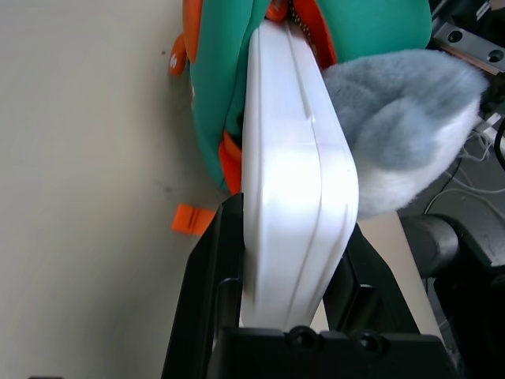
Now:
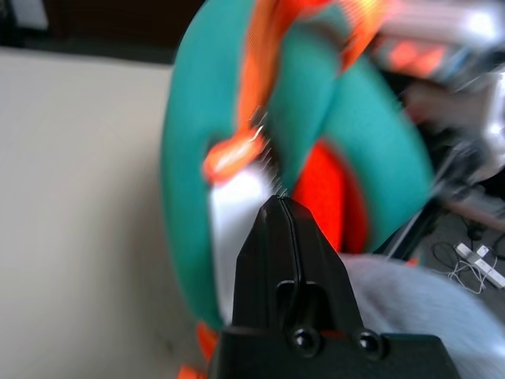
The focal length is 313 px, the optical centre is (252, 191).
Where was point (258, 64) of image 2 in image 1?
out of view
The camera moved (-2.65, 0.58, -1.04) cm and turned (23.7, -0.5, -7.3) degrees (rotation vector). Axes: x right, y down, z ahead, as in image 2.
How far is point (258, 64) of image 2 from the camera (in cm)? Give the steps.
Match in image 1: out of view, so can't triangulate
Depth by eye ≈ 13.1 cm
